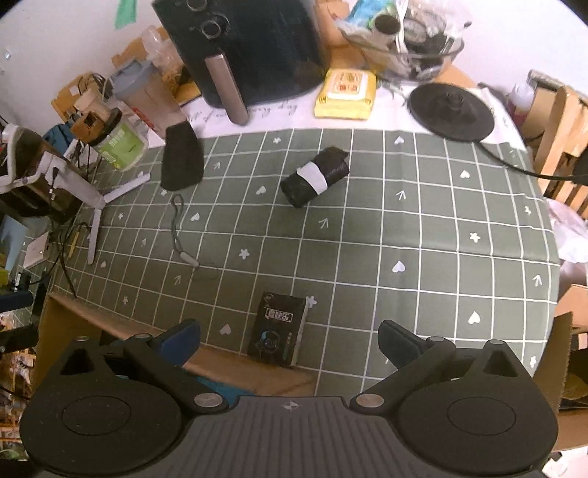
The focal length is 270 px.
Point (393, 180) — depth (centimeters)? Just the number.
34.2
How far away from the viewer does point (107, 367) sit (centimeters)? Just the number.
6.1
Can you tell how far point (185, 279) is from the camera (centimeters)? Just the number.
36.9
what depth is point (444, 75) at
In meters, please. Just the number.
0.388
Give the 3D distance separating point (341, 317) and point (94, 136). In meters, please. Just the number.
0.547
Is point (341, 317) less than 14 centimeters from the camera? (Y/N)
N.
